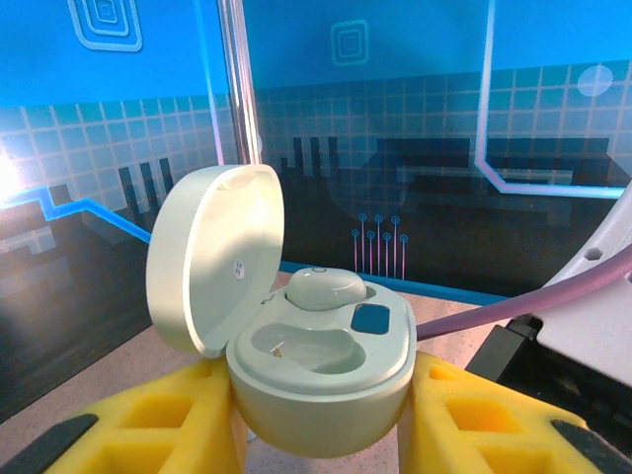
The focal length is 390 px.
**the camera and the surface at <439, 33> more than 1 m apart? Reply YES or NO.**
NO

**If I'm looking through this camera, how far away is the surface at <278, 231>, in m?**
Looks like 0.13 m.

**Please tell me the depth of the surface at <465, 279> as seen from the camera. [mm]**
Roughly 774 mm from the viewpoint.

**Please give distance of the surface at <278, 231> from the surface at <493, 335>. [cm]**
Best guess: 9 cm.

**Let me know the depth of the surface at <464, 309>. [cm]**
70 cm or so.

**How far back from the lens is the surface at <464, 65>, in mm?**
Estimated at 648 mm.

